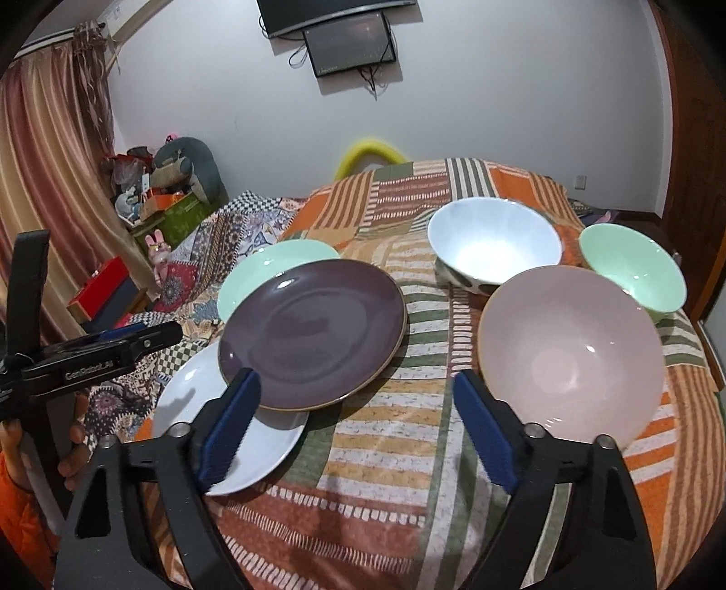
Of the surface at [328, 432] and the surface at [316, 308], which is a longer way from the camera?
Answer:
the surface at [316, 308]
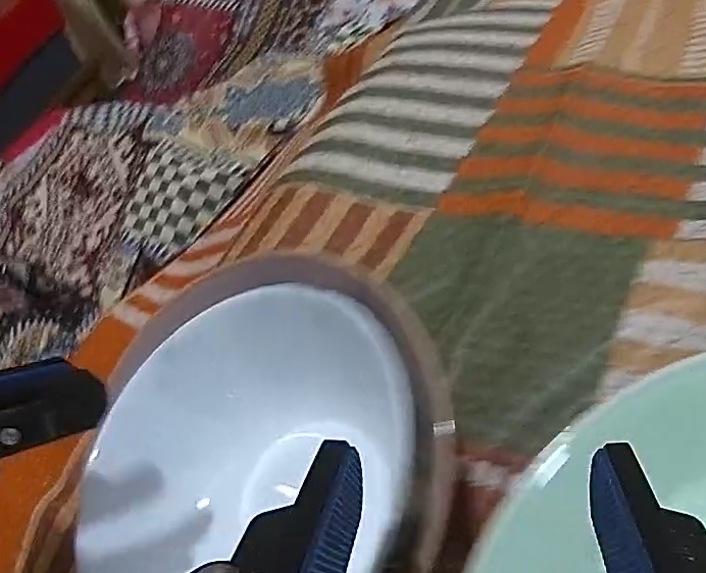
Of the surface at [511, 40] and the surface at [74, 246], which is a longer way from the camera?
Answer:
the surface at [74, 246]
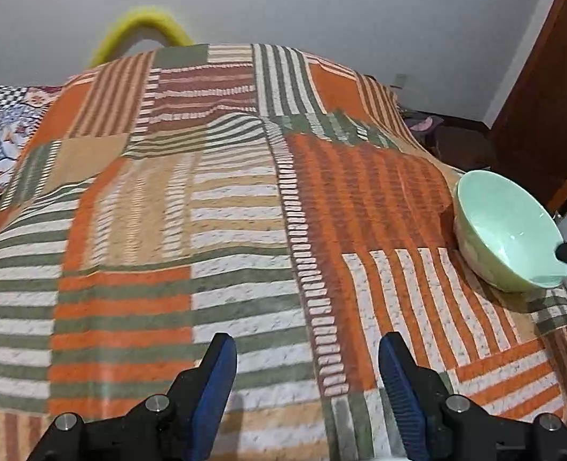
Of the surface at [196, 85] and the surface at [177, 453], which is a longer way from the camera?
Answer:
the surface at [196, 85]
